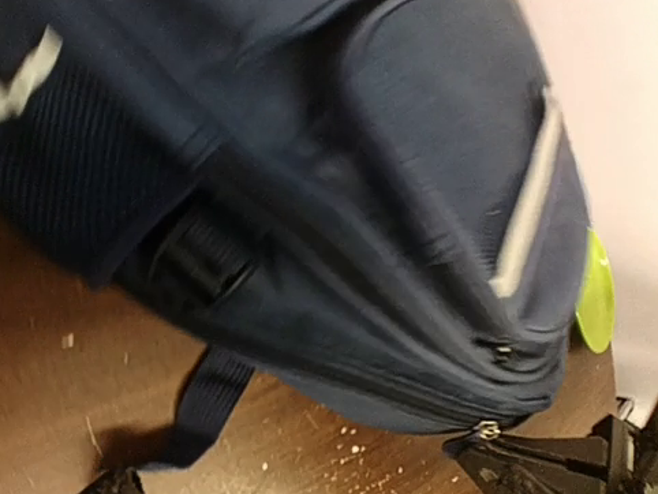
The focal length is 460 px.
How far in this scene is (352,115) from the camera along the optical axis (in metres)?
0.134

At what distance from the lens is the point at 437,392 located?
0.611 feet

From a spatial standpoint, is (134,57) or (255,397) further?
(255,397)

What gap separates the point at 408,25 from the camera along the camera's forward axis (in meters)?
0.163

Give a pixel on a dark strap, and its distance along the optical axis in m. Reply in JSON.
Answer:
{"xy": [202, 400], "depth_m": 0.203}

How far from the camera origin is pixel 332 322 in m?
0.166

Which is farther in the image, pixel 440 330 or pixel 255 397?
pixel 255 397

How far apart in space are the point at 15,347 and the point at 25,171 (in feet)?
0.261

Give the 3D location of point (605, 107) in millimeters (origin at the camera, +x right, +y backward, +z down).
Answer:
(407, -573, -206)

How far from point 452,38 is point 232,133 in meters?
0.118

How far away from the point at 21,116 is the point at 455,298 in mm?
159

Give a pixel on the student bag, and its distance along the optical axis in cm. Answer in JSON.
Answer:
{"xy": [314, 161], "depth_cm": 13.8}

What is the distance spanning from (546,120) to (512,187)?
0.293ft

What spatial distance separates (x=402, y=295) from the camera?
0.499ft

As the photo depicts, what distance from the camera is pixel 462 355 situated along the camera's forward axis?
6.56 inches

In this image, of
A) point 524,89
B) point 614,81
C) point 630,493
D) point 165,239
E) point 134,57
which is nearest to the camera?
point 134,57

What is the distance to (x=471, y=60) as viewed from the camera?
0.194 m

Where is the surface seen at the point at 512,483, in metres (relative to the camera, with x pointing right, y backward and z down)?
(0.040, -0.085, 0.051)

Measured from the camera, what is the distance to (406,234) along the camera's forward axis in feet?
0.478
